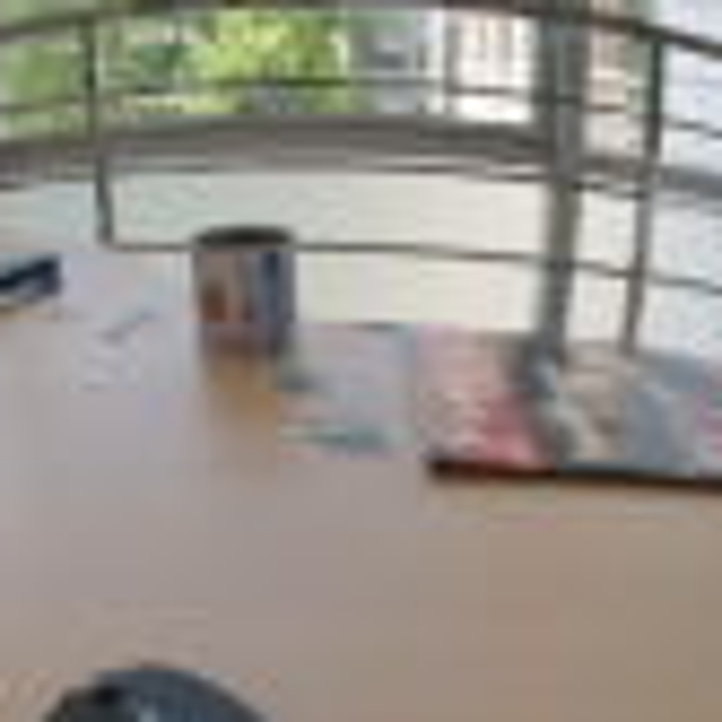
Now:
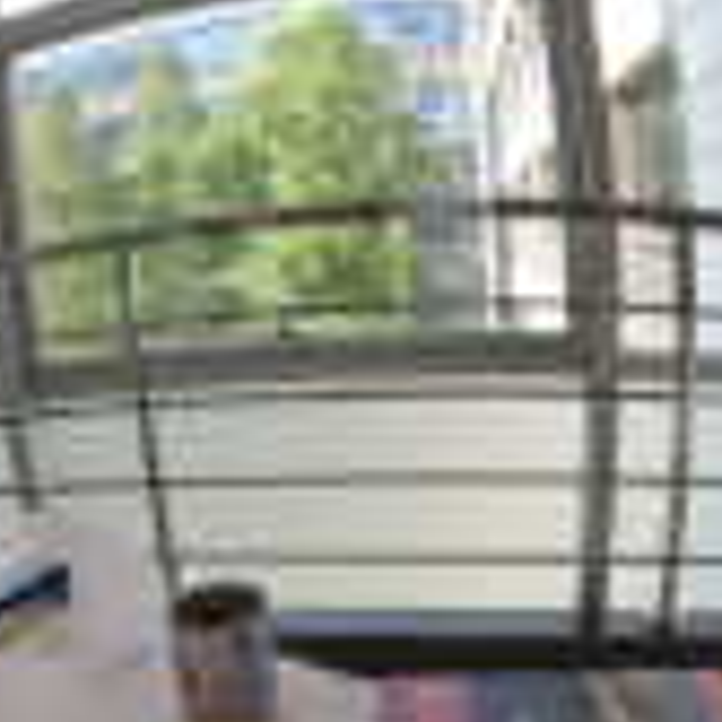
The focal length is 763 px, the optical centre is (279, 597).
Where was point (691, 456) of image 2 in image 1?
[651, 255]
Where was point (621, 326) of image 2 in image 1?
[587, 125]
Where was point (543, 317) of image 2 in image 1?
[510, 109]
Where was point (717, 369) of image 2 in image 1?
[682, 178]
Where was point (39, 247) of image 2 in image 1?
[0, 26]
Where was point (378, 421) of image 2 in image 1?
[338, 194]
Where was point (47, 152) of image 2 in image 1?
out of view
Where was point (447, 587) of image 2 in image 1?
hidden
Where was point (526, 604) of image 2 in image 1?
hidden
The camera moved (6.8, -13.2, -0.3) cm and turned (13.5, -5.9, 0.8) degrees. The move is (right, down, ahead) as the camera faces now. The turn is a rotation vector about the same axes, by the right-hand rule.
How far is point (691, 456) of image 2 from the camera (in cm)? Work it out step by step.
In image 1: (651, 255)
Lens distortion: too large to triangulate
Depth ~ 161.7 cm
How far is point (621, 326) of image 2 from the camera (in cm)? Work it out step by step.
In image 1: (587, 125)
Lens distortion: too large to triangulate
Depth ~ 155.5 cm
